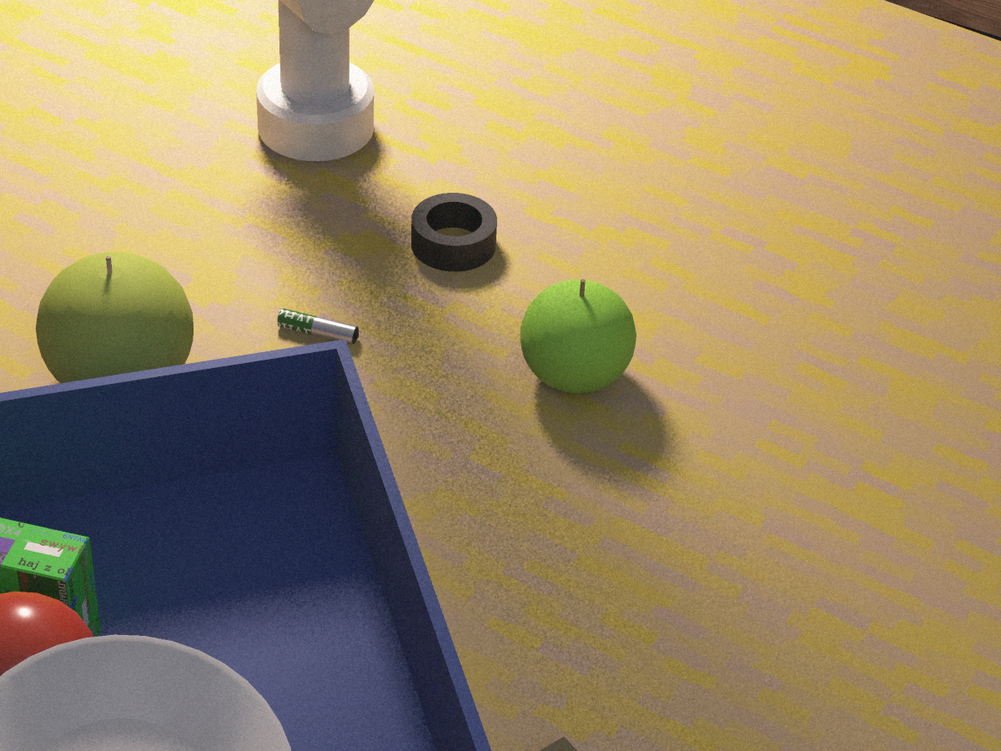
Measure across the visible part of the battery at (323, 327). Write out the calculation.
True size ≈ 4.6 cm
Opposite edges: (277, 316), (358, 336)
Apparent size = √((358 - 277)² + (336 - 316)²) = 83 px
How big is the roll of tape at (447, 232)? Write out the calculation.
True size ≈ 4.8 cm
Opposite edges: (411, 232), (495, 232)
Apparent size = 495 - 411 = 84 px
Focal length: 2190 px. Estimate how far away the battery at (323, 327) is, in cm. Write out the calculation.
Depth = focal length × true size / apparent size = 2190 × 4.6 / 83 = 121.4 cm
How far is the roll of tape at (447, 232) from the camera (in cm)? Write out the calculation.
Depth = focal length × true size / apparent size = 2190 × 4.8 / 84 = 125.1 cm
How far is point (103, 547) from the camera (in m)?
1.073
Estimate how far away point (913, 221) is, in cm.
130.0
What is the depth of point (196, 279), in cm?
123.3
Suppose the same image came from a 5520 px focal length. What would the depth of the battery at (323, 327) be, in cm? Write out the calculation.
Depth = focal length × true size / apparent size = 5520 × 4.6 / 83 = 305.9 cm
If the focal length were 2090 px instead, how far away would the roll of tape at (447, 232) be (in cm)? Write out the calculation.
Depth = focal length × true size / apparent size = 2090 × 4.8 / 84 = 119.4 cm
